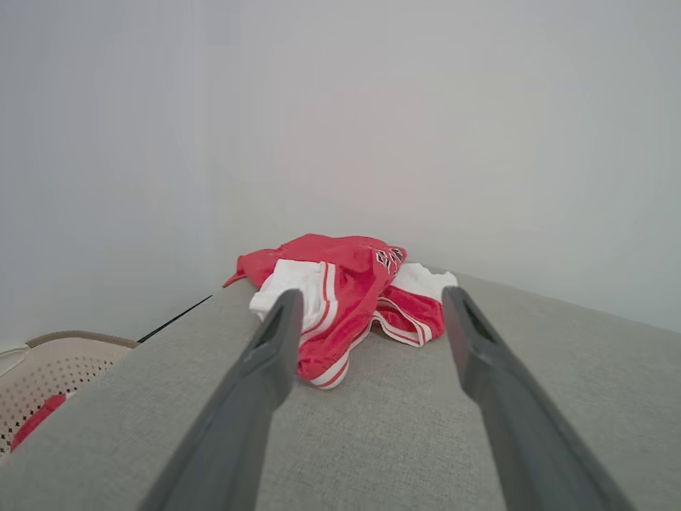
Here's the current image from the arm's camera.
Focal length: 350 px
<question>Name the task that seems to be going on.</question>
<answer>Handling laundry, probably picking up clothing</answer>
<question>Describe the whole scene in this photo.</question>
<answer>A crumpled red and white garment with striped trim lies on a grey surface in front of a plain pale wall. Two dark gripper fingers reach in from the bottom of the view. At the left edge is part of a beige perforated basket with something red inside.</answer>
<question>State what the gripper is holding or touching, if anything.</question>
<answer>The gripper's fingers are open and do not appear to be holding anything.</answer>
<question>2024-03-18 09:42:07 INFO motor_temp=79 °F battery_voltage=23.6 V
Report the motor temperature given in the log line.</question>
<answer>79 °F</answer>
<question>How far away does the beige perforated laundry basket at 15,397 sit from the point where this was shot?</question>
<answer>The beige perforated laundry basket at 15,397 appears at a camera distance of 589 millimeters.</answer>
